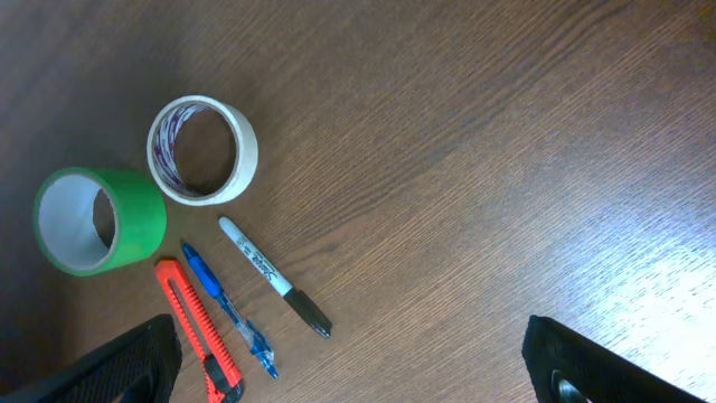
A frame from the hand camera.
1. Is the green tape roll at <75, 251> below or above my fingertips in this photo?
The green tape roll at <75, 251> appears above the fingertips in the photo.
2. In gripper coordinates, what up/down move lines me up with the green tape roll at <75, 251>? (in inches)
The up/down offset of the green tape roll at <75, 251> from the tool axis, in the gripper's frame, is 4.0 in down.
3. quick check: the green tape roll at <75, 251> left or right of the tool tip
To center on the green tape roll at <75, 251>, the arm must translate left.
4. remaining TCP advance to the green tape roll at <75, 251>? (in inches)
The forward distance from the fingertips along the tool axis to the green tape roll at <75, 251> is 7.7 in.
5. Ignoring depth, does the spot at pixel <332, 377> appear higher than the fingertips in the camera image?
No.
